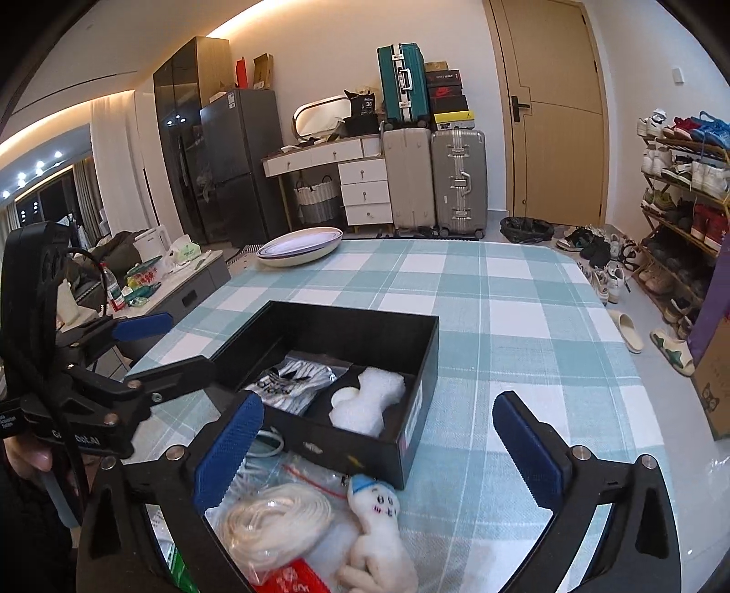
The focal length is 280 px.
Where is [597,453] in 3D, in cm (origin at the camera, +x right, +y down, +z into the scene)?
(18.2, 11.4, 15.9)

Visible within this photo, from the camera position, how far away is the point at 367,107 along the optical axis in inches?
58.74

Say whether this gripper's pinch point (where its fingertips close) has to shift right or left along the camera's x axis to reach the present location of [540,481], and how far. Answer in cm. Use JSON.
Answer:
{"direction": "right", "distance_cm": 4.8}

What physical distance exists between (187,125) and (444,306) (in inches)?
117.39

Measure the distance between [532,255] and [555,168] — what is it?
6.347ft

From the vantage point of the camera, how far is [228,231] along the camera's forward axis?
2.263m

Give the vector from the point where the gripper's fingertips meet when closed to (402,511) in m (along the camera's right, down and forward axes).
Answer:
(0.015, 0.100, 0.032)

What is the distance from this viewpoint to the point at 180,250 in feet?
3.362

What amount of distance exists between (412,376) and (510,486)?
0.137 metres

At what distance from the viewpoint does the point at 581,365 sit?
0.241 meters

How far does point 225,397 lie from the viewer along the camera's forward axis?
185mm

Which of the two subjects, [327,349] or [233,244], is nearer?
[327,349]

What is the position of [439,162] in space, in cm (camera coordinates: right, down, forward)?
(37.8, -96.8, 154.8)

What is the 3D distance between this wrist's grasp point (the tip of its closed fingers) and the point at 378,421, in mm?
94

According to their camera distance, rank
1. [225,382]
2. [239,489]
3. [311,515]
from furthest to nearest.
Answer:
1. [225,382]
2. [239,489]
3. [311,515]

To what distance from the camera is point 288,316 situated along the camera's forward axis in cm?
28.1

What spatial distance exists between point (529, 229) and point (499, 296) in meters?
0.995

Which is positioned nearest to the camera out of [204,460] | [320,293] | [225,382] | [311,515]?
[204,460]

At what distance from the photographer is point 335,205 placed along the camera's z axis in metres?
2.019

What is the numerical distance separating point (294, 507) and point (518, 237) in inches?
45.57

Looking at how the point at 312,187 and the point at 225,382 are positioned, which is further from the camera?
the point at 312,187

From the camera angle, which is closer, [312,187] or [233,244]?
[312,187]

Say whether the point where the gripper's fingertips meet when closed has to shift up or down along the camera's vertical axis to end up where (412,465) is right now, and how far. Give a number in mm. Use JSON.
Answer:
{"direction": "down", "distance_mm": 78}

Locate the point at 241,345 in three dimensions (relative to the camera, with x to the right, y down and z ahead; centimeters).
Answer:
(-13.1, 2.8, 24.2)

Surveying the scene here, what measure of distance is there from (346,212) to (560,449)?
2.182 m

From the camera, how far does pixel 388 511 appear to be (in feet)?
0.472

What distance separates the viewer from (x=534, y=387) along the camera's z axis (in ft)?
0.769
